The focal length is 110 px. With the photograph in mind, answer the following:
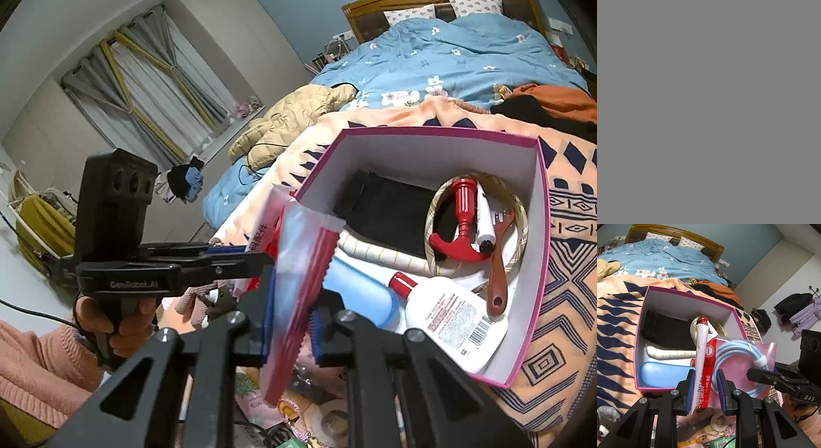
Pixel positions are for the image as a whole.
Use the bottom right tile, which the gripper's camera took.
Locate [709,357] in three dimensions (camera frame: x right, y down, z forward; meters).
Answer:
(0.001, 0.024, 0.121)

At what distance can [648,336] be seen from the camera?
221 mm

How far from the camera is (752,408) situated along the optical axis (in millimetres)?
55

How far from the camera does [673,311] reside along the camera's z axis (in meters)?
0.304

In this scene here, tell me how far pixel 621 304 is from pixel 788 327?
5.861 feet

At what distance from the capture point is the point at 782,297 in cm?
136.5

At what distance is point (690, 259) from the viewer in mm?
1173

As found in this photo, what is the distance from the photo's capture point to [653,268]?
0.551 metres

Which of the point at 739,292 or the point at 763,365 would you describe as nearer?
the point at 763,365

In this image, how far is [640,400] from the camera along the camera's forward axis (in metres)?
0.056

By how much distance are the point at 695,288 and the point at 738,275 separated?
6.468 ft

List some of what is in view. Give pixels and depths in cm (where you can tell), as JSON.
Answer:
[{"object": "coiled light-blue cable", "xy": [740, 361]}, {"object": "orange patterned blanket", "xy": [603, 327]}, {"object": "pink box", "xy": [688, 296], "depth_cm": 28.2}]

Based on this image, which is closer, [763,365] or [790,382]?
[790,382]

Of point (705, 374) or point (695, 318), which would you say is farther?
point (695, 318)

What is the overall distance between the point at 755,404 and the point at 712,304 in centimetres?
30.6

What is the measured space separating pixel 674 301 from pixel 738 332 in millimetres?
221

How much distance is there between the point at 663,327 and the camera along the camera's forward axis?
265 millimetres

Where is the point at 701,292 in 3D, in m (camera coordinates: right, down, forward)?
(-0.039, -0.222, 0.508)
